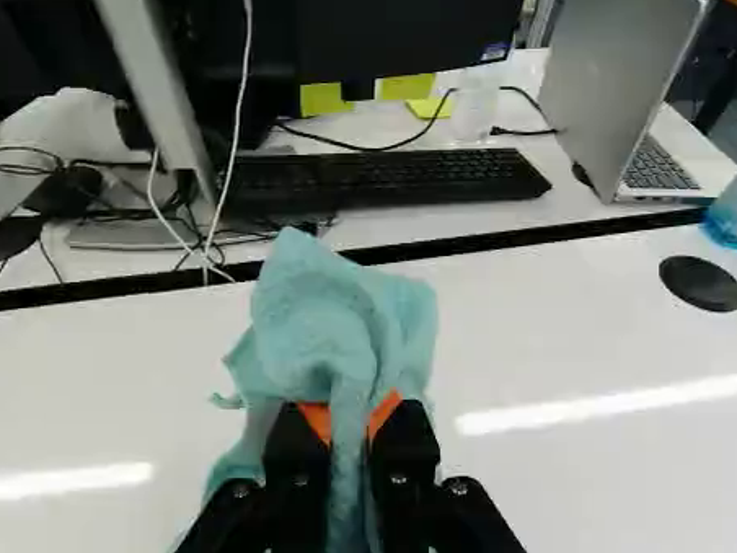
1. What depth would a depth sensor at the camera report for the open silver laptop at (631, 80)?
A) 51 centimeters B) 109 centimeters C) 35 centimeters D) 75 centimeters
A) 51 centimeters
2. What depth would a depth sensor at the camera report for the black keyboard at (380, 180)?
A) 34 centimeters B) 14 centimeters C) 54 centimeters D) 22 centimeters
C) 54 centimeters
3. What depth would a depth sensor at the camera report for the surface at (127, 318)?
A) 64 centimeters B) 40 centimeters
B) 40 centimeters
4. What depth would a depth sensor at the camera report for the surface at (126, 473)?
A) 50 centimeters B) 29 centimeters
B) 29 centimeters
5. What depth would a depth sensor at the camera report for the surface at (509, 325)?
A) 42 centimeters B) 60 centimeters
A) 42 centimeters
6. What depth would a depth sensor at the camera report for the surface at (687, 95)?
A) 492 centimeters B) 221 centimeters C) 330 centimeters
B) 221 centimeters
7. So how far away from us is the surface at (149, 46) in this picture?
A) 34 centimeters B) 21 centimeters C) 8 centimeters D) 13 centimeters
A) 34 centimeters
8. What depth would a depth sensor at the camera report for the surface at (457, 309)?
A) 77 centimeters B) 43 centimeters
B) 43 centimeters
